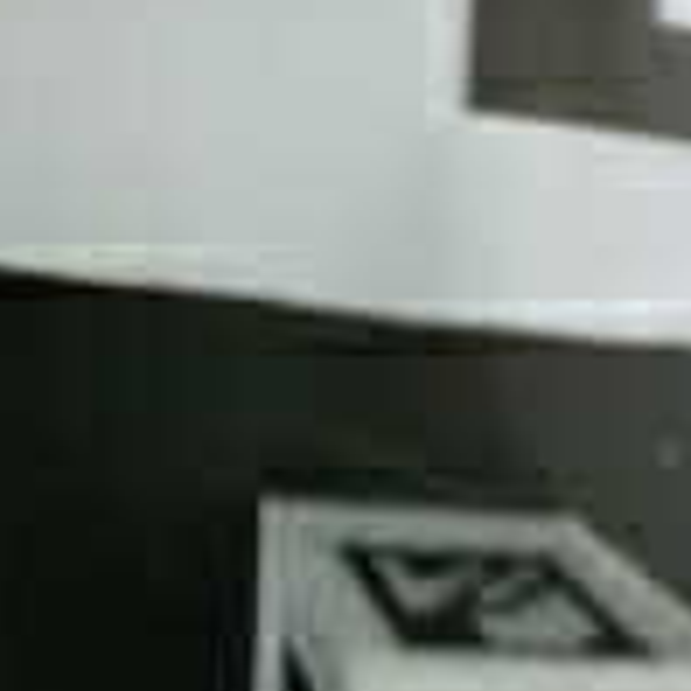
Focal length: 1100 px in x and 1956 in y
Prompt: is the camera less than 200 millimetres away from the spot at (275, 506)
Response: Yep.

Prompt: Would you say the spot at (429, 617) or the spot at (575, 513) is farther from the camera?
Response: The farther one is the spot at (575, 513).

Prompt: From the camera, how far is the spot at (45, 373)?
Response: Approximately 94 millimetres.

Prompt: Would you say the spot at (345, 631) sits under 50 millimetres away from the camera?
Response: Nope.

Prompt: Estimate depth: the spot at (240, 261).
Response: Looks like 98 millimetres.

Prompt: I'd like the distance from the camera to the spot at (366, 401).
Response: 102 millimetres from the camera.

